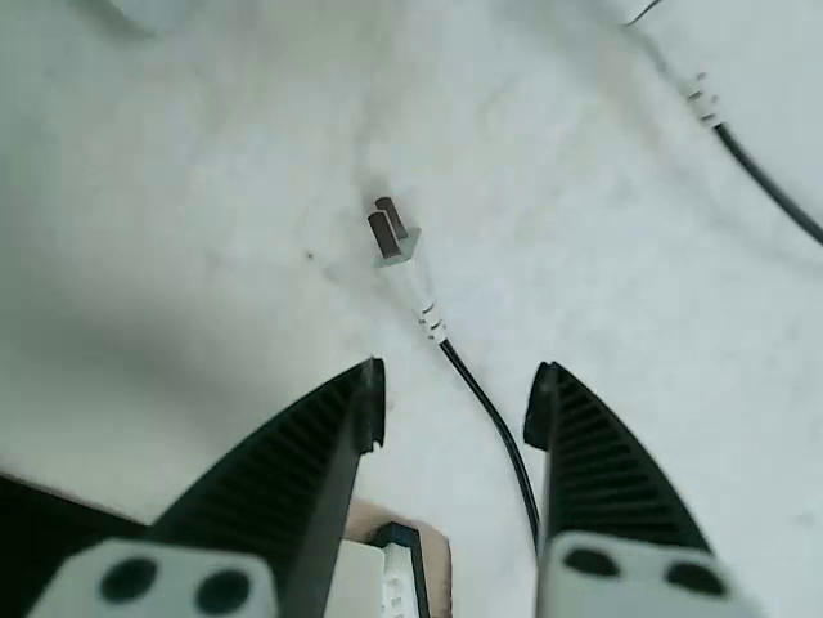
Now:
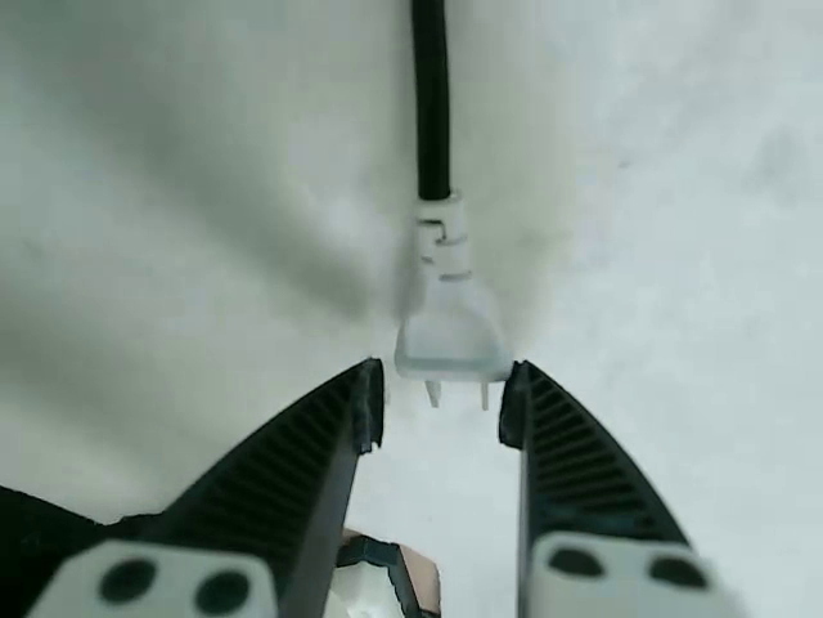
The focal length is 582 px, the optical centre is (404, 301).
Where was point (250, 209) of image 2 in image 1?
[358, 216]
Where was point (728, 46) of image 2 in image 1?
[600, 121]
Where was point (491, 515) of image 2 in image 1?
[495, 469]
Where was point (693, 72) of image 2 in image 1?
[586, 133]
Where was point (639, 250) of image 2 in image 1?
[573, 231]
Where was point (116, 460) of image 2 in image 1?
[203, 450]
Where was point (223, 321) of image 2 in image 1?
[324, 300]
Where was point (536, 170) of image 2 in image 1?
[518, 185]
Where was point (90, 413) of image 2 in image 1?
[198, 399]
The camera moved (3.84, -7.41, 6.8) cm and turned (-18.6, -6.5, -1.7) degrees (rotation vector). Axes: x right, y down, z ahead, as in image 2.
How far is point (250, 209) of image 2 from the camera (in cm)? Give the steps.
In image 1: (358, 216)
Lens distortion: small
Corrected for the turn = (358, 216) rotated by (18.6, 6.5, 1.7) degrees = (429, 5)
Disparity in y = 5 - 209 = -204 px
Pixels from centre = 5 - 301 = -296 px
Depth = (focal length × move down - pixels from centre × move ahead) / disparity = (582 × (-7.41) - (-296) × 6.8) / (-204) = (-4312.62 - (-2012.8)) / (-204) = -2299.82 / (-204) = 11.3 cm
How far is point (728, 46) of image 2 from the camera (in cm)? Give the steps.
In image 1: (600, 121)
Lens distortion: small
Corrected for the turn = (600, 121) rotated by (18.6, 6.5, 1.7) degrees = (731, -127)
Disparity in y = -127 - 46 = -173 px
Pixels from centre = -127 - 301 = -428 px
Depth = (focal length × move down - pixels from centre × move ahead) / disparity = (582 × (-7.41) - (-428) × 6.8) / (-173) = (-4312.62 - (-2910.4)) / (-173) = -1402.22 / (-173) = 8.1 cm
